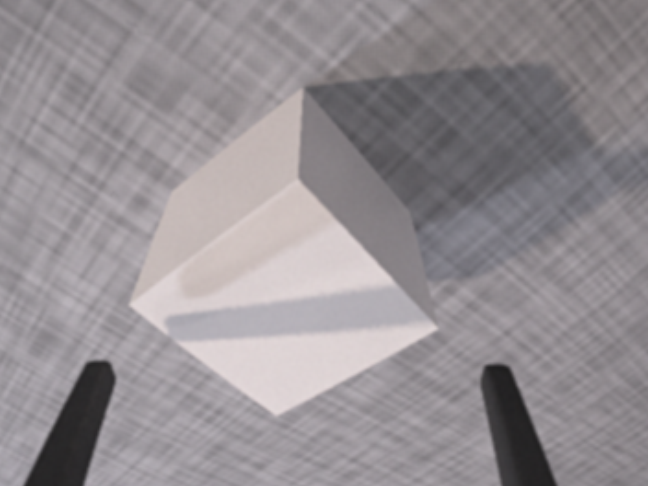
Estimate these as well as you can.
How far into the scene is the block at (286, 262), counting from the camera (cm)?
roughly 13cm
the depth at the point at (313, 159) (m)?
roughly 0.13m
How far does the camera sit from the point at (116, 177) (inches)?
roughly 7in
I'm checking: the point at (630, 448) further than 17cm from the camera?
yes
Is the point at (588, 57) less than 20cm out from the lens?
yes
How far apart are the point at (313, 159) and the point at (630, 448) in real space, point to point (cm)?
roughly 26cm
